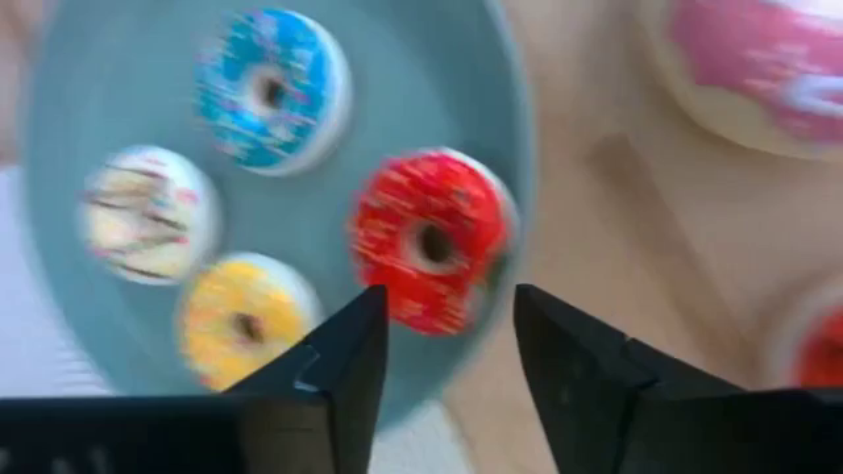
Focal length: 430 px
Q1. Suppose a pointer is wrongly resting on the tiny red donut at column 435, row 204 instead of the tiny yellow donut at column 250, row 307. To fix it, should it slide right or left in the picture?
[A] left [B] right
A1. [A]

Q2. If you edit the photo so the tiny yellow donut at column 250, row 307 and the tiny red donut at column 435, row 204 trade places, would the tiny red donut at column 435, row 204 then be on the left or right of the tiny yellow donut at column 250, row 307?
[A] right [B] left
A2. [B]

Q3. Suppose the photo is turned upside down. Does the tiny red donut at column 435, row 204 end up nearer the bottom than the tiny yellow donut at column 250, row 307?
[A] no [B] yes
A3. [B]

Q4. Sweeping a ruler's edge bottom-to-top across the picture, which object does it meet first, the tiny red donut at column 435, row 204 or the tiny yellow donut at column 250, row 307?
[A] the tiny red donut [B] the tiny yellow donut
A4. [B]

